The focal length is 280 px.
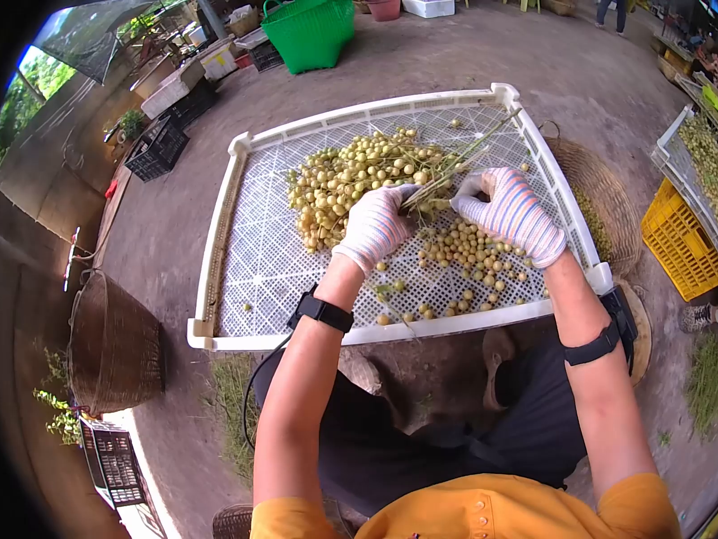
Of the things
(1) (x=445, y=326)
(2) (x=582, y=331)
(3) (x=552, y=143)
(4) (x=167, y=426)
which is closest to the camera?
(2) (x=582, y=331)

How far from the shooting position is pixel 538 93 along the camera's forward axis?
0.96 metres

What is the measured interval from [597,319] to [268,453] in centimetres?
35.6

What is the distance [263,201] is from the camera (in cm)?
62.6

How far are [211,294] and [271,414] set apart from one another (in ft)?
1.25

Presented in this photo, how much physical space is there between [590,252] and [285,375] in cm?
51.3

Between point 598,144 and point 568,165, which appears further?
point 598,144

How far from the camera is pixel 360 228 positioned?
0.31 metres

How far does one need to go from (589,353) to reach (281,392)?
1.072 feet

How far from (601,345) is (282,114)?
1558mm

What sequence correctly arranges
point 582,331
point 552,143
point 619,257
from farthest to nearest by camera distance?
point 552,143
point 619,257
point 582,331

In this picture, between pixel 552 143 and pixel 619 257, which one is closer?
pixel 619 257

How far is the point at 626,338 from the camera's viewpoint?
201 mm

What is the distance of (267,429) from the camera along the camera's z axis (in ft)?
0.78

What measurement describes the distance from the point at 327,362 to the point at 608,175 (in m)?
0.98

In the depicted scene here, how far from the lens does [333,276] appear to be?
1.036ft

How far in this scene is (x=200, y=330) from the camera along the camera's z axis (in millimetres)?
476

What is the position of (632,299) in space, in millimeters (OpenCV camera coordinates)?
(677, 81, 431)

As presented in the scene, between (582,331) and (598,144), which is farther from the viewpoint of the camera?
(598,144)

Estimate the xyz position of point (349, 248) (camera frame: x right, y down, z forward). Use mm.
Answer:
(-11, -23, 313)

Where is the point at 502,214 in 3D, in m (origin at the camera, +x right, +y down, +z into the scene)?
(0.137, -0.054, 0.237)

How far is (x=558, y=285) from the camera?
0.742ft

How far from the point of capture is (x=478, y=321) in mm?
383
